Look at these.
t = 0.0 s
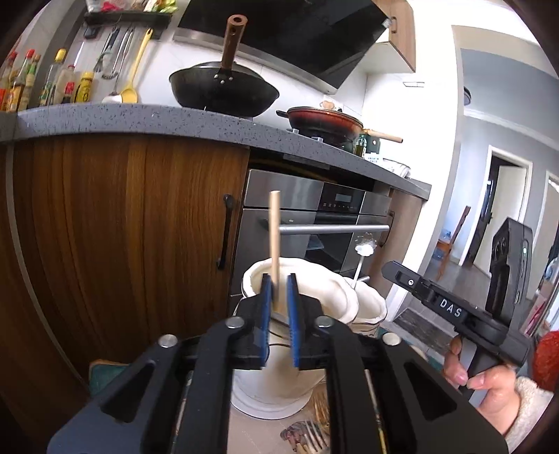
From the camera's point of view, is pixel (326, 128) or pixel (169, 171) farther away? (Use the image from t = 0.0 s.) pixel (326, 128)
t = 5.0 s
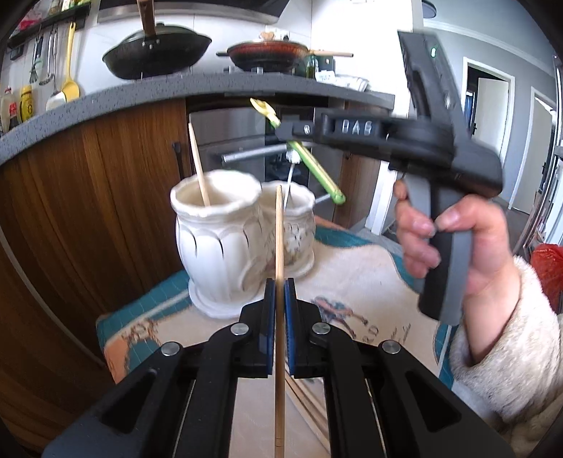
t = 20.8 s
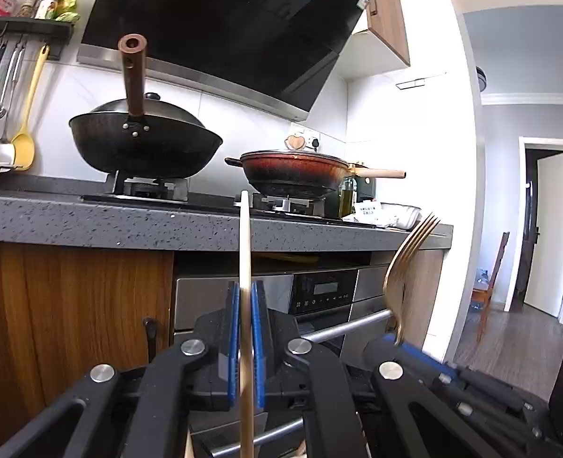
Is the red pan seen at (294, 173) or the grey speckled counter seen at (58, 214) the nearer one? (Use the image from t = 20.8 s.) the grey speckled counter
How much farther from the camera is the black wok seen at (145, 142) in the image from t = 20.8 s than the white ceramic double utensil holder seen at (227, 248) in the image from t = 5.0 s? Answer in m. 0.278 m
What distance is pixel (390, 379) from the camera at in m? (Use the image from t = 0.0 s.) around 0.048 m
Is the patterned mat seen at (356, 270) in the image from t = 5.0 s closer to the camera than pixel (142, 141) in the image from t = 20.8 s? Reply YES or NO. YES
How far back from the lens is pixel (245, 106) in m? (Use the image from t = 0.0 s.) around 0.556 m
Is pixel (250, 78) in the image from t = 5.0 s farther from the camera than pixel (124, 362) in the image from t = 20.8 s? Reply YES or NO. YES
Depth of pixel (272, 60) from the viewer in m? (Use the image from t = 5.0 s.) around 0.648 m
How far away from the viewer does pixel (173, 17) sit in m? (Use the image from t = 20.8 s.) around 0.652 m
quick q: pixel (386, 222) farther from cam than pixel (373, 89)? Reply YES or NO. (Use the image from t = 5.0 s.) YES
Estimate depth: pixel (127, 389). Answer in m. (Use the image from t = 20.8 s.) around 0.062 m
